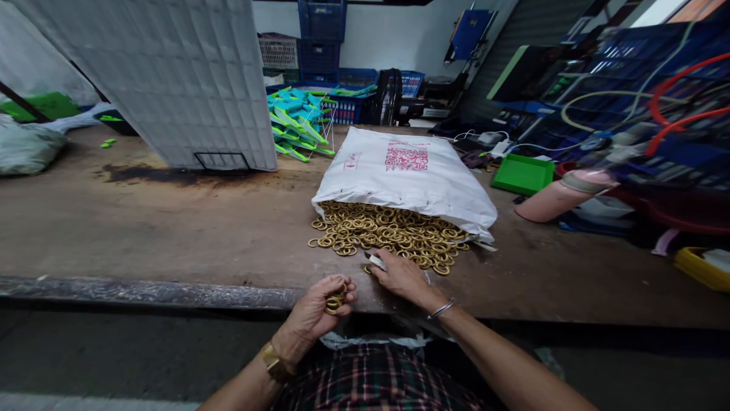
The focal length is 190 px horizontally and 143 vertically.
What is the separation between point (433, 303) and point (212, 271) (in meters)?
0.399

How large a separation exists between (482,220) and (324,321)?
1.443ft

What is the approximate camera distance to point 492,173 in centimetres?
80.6

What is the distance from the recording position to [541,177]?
0.777 metres

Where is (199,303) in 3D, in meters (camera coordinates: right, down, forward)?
(-0.286, 0.225, 0.284)

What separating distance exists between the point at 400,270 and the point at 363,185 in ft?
0.797

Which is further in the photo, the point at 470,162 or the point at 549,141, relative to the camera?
the point at 549,141

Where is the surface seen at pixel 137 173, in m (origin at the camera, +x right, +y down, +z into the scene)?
(-0.771, -0.144, 0.523)

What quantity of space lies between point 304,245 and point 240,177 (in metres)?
0.419

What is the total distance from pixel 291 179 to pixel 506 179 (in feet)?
2.378

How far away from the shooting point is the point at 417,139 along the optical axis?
97.7 centimetres

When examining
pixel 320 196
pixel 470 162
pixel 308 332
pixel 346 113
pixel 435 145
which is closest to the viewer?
pixel 308 332

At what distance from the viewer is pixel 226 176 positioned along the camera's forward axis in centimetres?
57.6

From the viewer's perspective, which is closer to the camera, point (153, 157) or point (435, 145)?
point (153, 157)

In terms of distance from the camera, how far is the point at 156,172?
546 millimetres

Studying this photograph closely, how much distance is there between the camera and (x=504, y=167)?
2.558 ft

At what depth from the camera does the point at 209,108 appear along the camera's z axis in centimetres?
42.3

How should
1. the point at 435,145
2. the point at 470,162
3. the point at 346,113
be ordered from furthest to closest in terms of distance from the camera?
the point at 346,113 > the point at 435,145 > the point at 470,162

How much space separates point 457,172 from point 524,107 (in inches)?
18.38

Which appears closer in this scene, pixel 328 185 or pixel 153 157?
pixel 328 185

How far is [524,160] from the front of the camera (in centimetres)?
83.4

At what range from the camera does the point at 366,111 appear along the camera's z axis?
1259 mm

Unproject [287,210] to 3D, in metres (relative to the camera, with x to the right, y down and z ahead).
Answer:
(-0.212, 0.018, 0.489)
